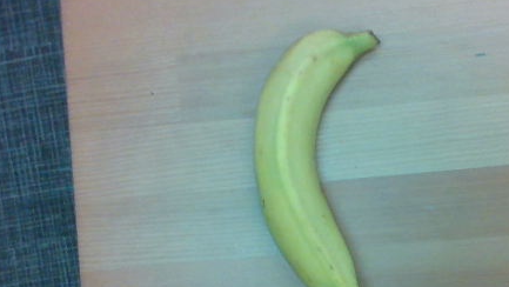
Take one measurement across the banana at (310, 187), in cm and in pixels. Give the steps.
True span ≈ 14.6 cm
Edges: (305, 283), (320, 30)
Apparent span = √((320 − 305)² + (283 − 30)²) = 253 px
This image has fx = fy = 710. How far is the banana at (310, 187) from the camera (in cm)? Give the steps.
Depth = focal length × true span / apparent span = 710 × 14.6 / 253 = 41.0 cm
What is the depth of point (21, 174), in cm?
45.7
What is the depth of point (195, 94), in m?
0.429
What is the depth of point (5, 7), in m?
0.458
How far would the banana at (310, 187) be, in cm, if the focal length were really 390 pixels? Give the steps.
Depth = focal length × true span / apparent span = 390 × 14.6 / 253 = 22.5 cm
